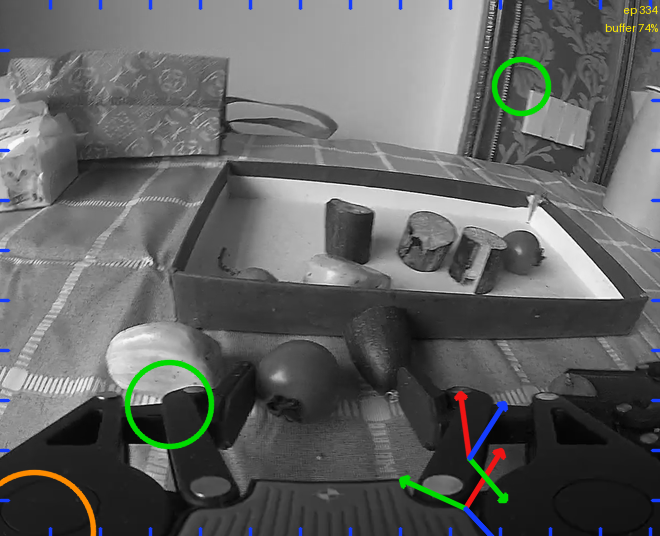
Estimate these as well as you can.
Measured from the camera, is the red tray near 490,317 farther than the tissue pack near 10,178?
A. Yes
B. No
B
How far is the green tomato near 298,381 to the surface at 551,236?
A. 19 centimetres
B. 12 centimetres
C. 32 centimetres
C
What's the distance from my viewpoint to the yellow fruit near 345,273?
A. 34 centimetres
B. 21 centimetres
B
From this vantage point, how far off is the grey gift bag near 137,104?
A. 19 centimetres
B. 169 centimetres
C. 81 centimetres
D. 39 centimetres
D
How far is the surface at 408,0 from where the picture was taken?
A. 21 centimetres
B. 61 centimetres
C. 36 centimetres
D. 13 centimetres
B
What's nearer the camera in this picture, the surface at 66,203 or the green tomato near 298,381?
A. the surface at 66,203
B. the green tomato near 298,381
B
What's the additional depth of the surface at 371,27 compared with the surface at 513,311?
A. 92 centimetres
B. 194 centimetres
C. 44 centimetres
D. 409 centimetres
C
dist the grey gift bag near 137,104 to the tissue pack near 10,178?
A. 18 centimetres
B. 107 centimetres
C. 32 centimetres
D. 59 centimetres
A
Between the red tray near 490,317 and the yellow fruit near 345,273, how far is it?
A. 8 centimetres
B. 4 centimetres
A
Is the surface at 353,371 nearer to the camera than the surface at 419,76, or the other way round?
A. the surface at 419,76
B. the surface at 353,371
B
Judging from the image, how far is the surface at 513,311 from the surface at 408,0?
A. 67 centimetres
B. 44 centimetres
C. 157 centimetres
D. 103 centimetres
A
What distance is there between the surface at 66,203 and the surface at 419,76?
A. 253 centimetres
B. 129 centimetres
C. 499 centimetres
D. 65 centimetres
D
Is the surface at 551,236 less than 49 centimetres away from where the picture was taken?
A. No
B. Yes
B
